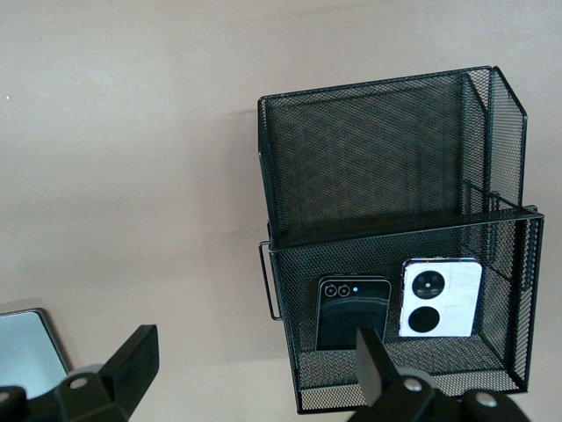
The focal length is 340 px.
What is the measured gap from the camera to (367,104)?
1.373ft

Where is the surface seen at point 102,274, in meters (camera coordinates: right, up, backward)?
(-0.263, -0.090, -0.490)

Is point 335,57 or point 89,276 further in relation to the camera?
point 89,276

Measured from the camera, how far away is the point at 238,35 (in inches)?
15.69

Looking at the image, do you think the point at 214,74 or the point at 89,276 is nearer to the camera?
the point at 214,74

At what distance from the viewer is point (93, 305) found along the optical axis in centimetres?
50.5

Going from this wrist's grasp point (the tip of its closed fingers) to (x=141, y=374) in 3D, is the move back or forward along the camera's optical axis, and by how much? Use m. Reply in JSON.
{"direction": "back", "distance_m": 0.031}

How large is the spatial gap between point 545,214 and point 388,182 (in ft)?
0.73

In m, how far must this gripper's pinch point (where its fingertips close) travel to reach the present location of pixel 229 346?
0.40

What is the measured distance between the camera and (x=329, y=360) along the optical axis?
0.41 metres

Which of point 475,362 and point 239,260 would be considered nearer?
point 475,362

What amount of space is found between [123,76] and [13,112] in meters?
0.15

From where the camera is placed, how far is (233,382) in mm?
545

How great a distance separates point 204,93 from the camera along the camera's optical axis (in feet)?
1.37

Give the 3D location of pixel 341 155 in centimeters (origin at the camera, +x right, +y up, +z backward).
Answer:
(7.4, 7.4, -43.7)

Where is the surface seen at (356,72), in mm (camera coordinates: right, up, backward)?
(88, 169, -410)

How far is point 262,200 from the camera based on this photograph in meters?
0.46

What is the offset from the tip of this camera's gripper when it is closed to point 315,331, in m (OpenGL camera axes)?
(0.044, -0.064, -0.188)

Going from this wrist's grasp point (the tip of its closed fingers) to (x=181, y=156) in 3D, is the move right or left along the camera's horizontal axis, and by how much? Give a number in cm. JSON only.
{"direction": "left", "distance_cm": 12.1}

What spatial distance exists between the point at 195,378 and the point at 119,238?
256 millimetres

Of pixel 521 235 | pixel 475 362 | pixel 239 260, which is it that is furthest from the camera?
pixel 239 260

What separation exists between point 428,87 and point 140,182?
1.261 feet

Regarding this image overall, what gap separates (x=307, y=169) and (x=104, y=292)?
348 millimetres

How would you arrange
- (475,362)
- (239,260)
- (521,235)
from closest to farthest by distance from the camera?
(521,235) → (475,362) → (239,260)

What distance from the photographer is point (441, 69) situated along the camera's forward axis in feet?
1.34

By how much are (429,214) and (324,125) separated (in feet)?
0.61

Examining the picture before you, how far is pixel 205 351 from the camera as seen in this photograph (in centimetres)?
52.8
